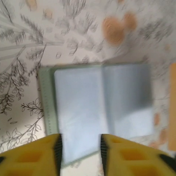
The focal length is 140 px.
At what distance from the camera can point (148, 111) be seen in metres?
0.235

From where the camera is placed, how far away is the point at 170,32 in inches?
11.02

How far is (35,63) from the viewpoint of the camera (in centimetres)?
13.3

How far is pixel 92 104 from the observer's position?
0.538 ft

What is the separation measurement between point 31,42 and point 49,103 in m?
0.061

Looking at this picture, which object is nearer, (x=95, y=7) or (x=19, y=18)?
(x=19, y=18)

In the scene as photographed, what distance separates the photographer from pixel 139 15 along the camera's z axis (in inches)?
8.90

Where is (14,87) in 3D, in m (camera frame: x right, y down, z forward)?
(-0.065, -0.001, 0.122)

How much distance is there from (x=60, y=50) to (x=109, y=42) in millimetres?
73

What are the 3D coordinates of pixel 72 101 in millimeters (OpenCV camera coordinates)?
(-16, 15, 151)

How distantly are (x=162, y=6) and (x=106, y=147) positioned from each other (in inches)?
11.30

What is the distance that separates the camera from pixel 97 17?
0.177 meters

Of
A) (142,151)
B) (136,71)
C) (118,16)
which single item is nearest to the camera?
(142,151)

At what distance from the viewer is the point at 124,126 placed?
20.2 centimetres

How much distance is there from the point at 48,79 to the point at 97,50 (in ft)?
0.242

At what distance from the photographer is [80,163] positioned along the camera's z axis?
0.160 m

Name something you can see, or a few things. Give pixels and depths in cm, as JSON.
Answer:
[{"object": "card holder", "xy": [103, 109], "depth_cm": 17.5}]
